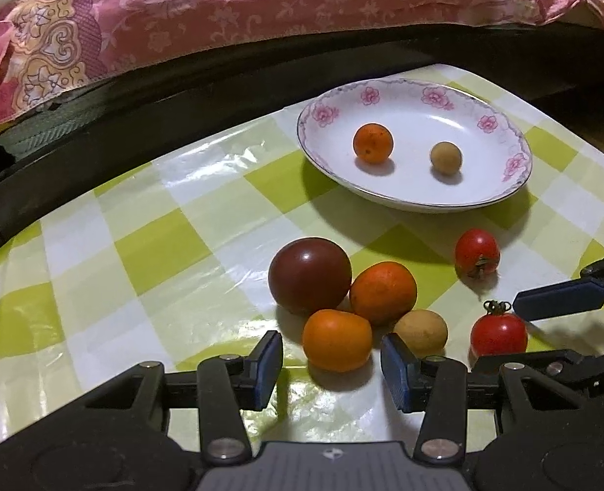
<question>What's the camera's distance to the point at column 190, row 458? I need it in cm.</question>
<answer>5.5 cm</answer>
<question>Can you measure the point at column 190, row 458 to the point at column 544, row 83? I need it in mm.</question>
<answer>802 mm</answer>
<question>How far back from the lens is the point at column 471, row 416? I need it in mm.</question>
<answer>145 mm</answer>
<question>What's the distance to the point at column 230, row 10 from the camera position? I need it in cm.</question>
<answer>25.9 cm</answer>
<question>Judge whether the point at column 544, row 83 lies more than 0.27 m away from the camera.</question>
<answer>yes</answer>
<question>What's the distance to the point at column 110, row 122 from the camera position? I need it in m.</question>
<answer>0.261 m</answer>
